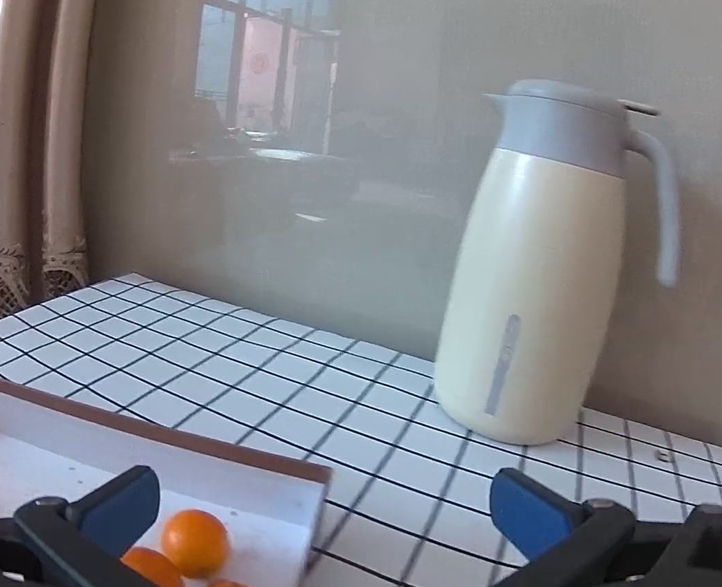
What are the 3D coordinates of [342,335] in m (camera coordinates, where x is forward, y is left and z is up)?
(0.569, 0.021, -0.046)

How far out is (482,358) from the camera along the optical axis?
0.373m

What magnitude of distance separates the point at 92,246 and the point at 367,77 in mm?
474

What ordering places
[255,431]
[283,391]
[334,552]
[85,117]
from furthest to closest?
1. [85,117]
2. [283,391]
3. [255,431]
4. [334,552]

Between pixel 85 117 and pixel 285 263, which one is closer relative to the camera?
pixel 285 263

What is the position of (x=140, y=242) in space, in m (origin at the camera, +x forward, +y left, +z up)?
(0.654, 0.297, 0.075)

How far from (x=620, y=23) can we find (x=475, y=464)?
41.5cm

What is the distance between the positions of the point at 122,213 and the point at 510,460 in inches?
23.01

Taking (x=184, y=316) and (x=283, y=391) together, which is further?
(x=184, y=316)

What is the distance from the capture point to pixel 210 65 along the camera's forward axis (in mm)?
559

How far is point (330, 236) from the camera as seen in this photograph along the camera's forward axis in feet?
1.804

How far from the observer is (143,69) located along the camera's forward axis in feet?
1.954

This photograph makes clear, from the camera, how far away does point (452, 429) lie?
39.6 cm

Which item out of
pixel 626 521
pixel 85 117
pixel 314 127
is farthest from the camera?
pixel 85 117

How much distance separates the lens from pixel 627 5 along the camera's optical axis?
1.250 feet

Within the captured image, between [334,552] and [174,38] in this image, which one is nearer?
[334,552]

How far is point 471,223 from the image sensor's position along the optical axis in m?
0.389

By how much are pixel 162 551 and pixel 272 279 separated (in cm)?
40.2

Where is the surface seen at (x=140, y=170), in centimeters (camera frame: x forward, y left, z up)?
(63.0, 29.1, 17.1)

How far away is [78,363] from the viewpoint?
40.3 centimetres

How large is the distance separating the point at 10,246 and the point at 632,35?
0.764 m

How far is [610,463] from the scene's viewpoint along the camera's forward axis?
1.213ft

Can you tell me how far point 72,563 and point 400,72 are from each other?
50.5 cm
